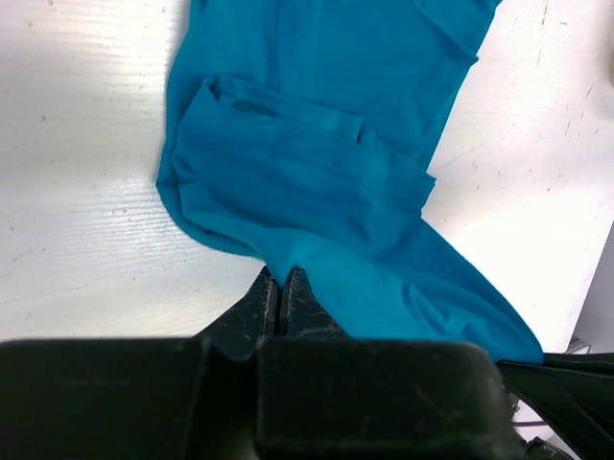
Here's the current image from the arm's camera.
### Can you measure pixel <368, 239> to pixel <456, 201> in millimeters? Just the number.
120

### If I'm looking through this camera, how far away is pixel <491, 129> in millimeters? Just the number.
351

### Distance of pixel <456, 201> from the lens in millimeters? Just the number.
363

